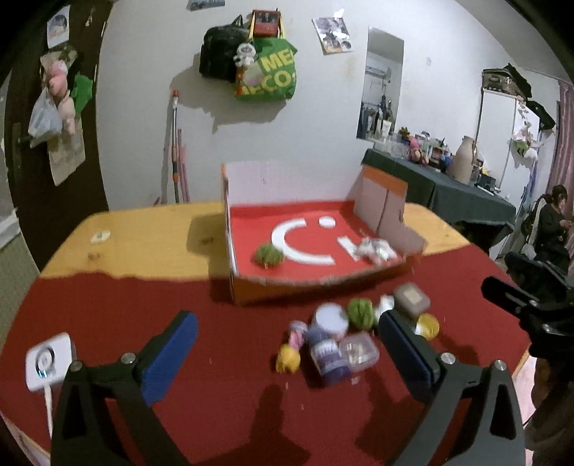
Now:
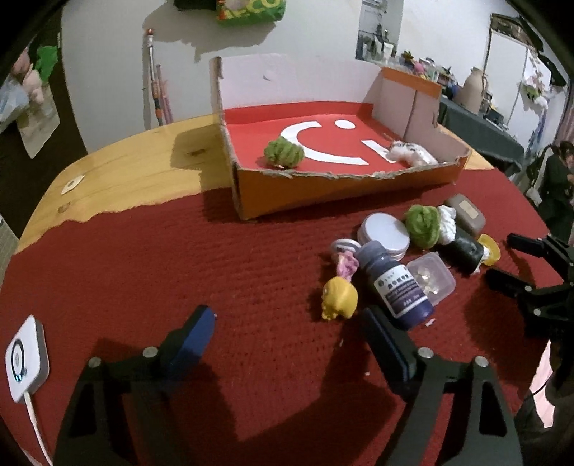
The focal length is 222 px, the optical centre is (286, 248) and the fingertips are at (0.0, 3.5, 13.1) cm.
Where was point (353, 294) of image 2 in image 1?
[296, 358]
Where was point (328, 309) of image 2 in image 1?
[279, 366]
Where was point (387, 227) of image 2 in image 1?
[332, 314]
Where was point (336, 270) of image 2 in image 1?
[288, 342]
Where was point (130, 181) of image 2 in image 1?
[153, 255]
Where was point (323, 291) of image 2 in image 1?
[278, 355]
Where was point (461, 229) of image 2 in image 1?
[398, 314]
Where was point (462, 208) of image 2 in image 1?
[406, 296]
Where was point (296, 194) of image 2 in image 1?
[271, 291]
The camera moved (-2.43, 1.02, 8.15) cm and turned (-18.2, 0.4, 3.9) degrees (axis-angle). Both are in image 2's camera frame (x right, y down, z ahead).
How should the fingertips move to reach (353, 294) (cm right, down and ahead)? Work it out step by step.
In image 1: (296, 358)
Lens distortion: small
Without the rotation = (296, 358) rotated by (18.2, -0.4, -3.9) degrees = (298, 279)
Disparity in x = 298 − 353 = -55 px
Pixels from centre = 298 − 286 = 12 px
Depth = (focal length × move right − pixels from centre × move ahead) / disparity = (222 × (-2.43) − 12 × 8.15) / (-55) = (-539.46 − 97.8) / (-55) = -637.26 / (-55) = 11.6 cm
Right of the camera ≈ 3.7 cm
Down from the camera ≈ 2.5 cm
Offset = (right, down, depth) − fingertips = (3.7, 2.5, 11.6) − (0.0, 3.5, 13.1) = (3.7, -1.0, -1.5) cm
Between the fingers? maybe
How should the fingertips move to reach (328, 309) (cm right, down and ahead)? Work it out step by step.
In image 1: (279, 366)
Lens distortion: noticeable, but triangulation still works here
Without the rotation = (279, 366) rotated by (18.2, -0.4, -3.9) degrees = (283, 287)
Disparity in x = 283 − 328 = -45 px
Pixels from centre = 283 − 286 = -3 px
Depth = (focal length × move right − pixels from centre × move ahead) / disparity = (222 × (-2.43) − (-3) × 8.15) / (-45) = (-539.46 − (-24.45)) / (-45) = -515.01 / (-45) = 11.4 cm
Right of the camera = (x − centre x) × depth / focal length = (328 − 286) × 11.4 / 222 = 2.2 cm
Down from the camera = (y − centre y) × depth / focal length = (309 − 248) × 11.4 / 222 = 3.1 cm
Offset = (right, down, depth) − fingertips = (2.2, 3.1, 11.4) − (0.0, 3.5, 13.1) = (2.2, -0.4, -1.7) cm
Between the fingers? maybe
